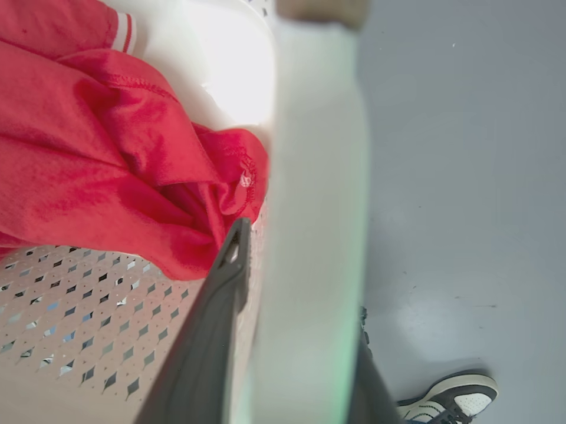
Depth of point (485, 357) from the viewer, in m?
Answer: around 0.58 m
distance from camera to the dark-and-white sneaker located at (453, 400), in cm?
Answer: around 58 cm
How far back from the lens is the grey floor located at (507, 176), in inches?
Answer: around 17 in
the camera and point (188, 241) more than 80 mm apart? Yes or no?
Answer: yes
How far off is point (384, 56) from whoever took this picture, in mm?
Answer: around 396 mm
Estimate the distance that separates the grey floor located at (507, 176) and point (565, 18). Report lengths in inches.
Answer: around 8 in
